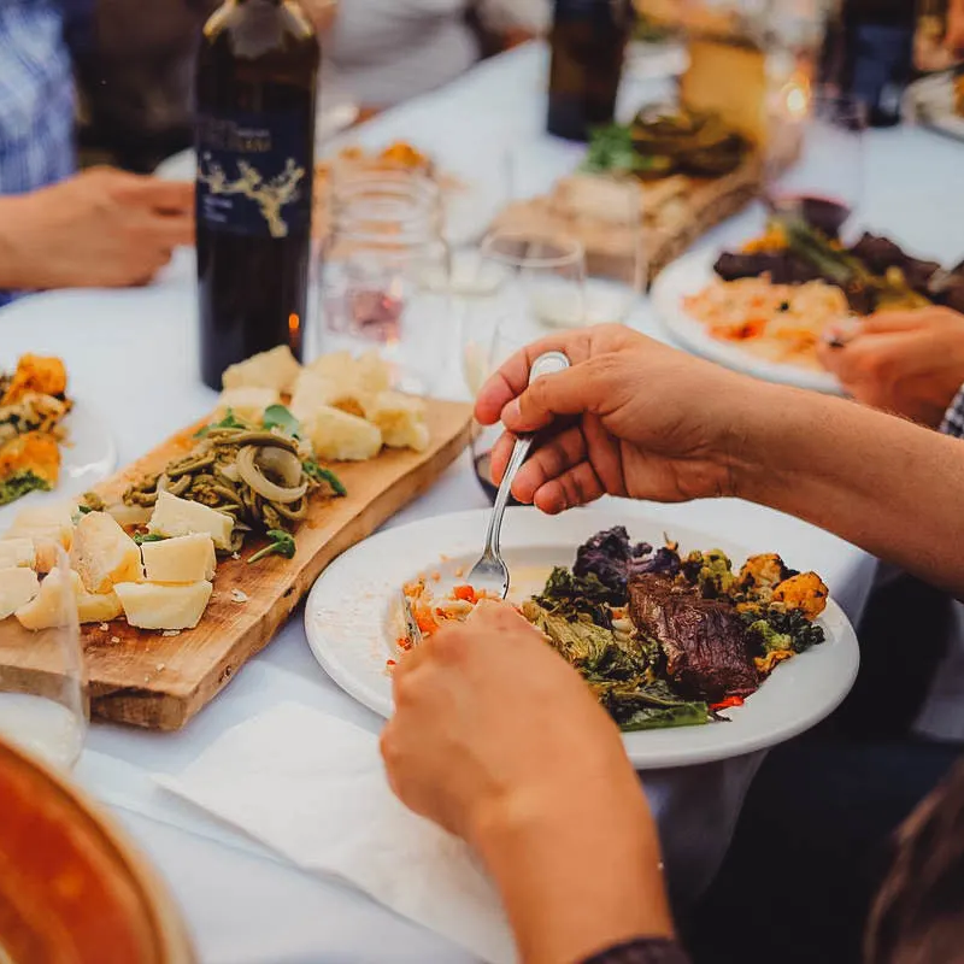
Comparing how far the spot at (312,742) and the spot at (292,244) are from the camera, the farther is the spot at (292,244).
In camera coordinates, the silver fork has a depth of 115.0cm.
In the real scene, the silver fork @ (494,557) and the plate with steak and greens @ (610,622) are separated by 7.6cm, point to point.
